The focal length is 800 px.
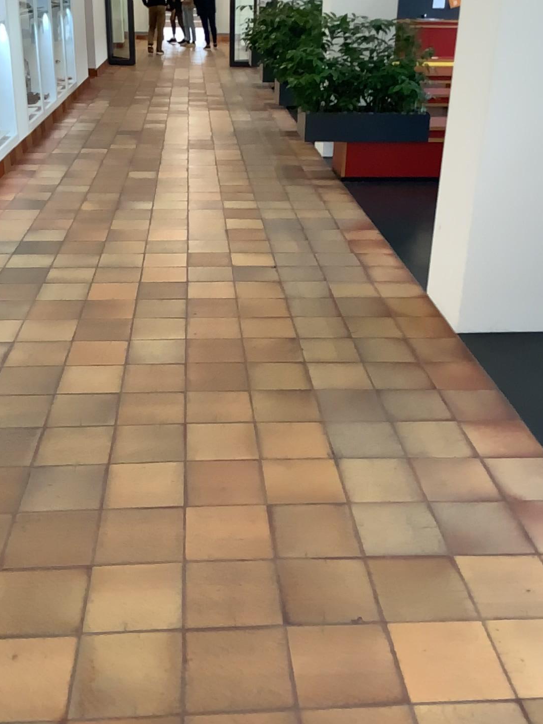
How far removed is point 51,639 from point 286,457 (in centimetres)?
103

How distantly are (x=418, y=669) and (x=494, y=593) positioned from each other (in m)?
0.36

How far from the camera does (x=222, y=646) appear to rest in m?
1.98

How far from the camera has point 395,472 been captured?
2696 mm

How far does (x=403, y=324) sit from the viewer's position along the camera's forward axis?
12.5ft

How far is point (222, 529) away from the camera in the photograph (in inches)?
94.3

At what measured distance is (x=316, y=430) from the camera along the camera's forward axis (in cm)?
292

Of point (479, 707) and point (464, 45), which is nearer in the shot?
point (479, 707)

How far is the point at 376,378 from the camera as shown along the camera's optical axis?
3316 millimetres

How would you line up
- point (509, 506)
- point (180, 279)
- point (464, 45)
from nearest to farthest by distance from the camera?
1. point (509, 506)
2. point (464, 45)
3. point (180, 279)

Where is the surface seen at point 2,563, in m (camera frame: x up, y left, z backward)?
(-0.55, 0.74, -2.21)

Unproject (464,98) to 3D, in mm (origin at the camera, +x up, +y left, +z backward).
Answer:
(1153, -843, -3456)

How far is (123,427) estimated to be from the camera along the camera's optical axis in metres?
2.89

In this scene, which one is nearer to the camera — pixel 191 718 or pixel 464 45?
pixel 191 718

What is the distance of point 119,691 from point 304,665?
431 millimetres

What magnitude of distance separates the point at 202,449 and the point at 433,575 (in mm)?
907

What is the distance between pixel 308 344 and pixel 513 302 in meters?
0.98

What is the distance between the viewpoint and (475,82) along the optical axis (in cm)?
333

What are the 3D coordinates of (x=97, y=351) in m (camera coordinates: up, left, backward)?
(0.04, 0.75, -3.44)

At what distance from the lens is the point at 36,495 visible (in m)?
2.50

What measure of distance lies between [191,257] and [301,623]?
279 cm

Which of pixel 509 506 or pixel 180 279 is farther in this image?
pixel 180 279

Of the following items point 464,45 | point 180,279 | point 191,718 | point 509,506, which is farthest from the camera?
point 180,279
